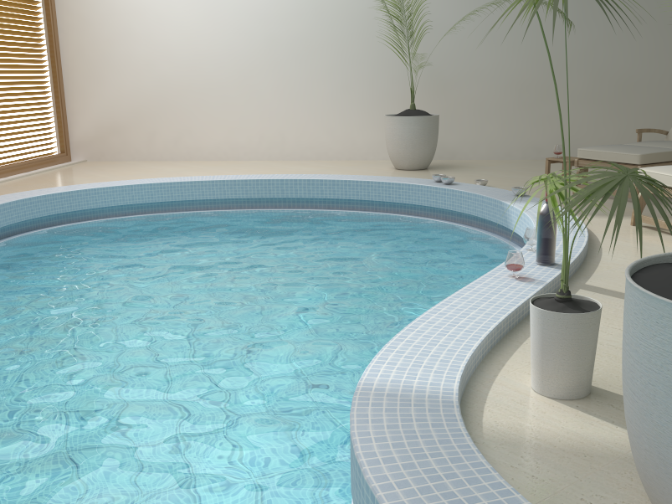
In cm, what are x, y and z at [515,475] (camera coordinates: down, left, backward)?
(64, -52, -212)

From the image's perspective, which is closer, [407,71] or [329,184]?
[329,184]

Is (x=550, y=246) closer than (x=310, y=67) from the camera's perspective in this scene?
Yes

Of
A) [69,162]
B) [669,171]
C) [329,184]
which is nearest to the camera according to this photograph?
[669,171]

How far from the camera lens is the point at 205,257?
232 inches

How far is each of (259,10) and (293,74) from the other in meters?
0.93

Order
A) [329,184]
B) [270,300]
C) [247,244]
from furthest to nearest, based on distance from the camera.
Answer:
1. [329,184]
2. [247,244]
3. [270,300]

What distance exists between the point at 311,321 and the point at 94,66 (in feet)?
24.1

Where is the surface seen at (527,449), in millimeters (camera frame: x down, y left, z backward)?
(606, -589, -2272)

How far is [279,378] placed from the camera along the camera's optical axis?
3.50 m

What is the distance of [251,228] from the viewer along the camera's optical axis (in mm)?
6990

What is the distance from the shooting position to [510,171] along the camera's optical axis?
8681 millimetres

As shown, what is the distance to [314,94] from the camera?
32.6ft

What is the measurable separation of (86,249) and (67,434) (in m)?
3.47

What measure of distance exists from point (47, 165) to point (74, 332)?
6424mm

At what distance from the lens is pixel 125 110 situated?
10.3m

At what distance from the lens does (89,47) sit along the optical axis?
1018cm

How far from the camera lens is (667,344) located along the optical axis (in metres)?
1.60

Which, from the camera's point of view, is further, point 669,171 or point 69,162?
point 69,162

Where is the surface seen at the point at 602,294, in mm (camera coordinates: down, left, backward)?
(219, -1384, -3838)

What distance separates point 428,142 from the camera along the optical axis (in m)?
8.78

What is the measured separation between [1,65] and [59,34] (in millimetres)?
1194

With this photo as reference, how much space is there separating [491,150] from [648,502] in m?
8.18
